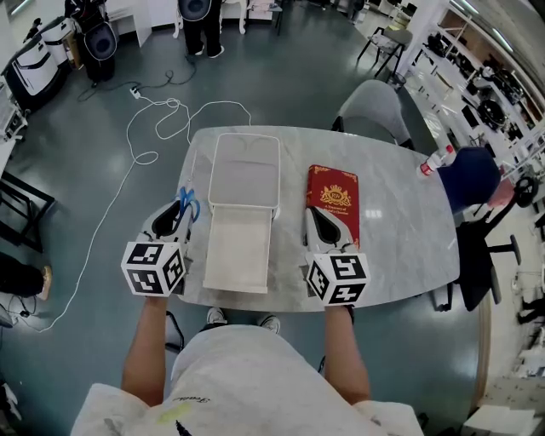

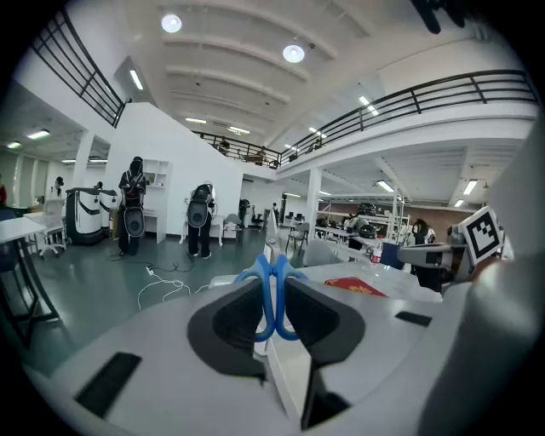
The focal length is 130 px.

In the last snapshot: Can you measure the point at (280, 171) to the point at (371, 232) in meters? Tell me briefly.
Roughly 3.97 m in a straight line.

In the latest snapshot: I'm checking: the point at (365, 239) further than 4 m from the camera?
No.

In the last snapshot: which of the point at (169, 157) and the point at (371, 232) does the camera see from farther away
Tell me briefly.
The point at (169, 157) is deeper.

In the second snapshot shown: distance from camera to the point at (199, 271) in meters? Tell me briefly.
1.70 m.

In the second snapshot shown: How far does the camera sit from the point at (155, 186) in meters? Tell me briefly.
The point at (155, 186) sits about 2.36 m away.

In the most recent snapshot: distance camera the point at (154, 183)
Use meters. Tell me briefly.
That's 2.34 m.

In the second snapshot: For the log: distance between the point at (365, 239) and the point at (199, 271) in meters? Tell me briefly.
Best guess: 2.87 m.

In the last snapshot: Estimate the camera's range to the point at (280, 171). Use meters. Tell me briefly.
Close to 5.05 m.

